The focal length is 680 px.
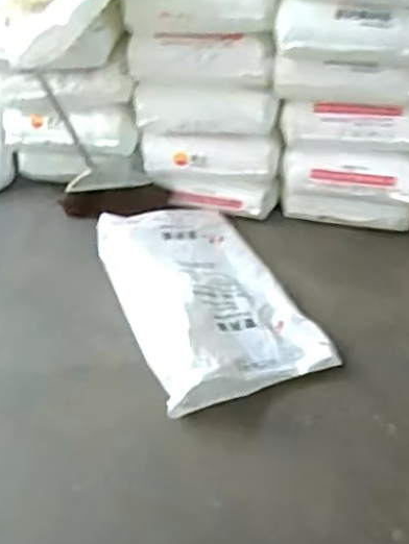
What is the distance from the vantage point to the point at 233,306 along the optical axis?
170.4 cm

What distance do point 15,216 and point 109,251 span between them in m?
0.337

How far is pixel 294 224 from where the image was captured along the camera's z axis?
200.9cm

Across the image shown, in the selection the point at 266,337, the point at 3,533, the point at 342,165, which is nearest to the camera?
the point at 3,533

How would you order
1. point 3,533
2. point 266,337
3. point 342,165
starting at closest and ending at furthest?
point 3,533 < point 266,337 < point 342,165

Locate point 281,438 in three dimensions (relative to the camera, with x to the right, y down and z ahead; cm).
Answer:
(17.4, 37.6, 155.5)

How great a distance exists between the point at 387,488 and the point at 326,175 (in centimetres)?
84.3

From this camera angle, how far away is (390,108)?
174.1 cm

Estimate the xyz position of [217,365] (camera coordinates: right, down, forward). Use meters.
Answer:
(0.030, 0.206, 1.524)

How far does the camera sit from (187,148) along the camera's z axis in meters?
1.904

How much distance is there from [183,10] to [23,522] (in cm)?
122.8

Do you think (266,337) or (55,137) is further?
(55,137)

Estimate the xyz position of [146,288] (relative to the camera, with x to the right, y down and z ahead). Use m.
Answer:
(-0.144, 0.040, 1.725)

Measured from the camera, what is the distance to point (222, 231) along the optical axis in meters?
1.919

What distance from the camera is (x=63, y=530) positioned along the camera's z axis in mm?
1414

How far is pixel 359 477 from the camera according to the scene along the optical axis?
4.864 feet

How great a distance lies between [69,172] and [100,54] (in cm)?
36.5

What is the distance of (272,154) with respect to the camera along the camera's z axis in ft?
6.172

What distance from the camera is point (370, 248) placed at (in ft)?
6.654

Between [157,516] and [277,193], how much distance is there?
0.954m

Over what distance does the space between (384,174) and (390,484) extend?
80.3 centimetres

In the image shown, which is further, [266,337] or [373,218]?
[373,218]

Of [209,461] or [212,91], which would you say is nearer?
[209,461]
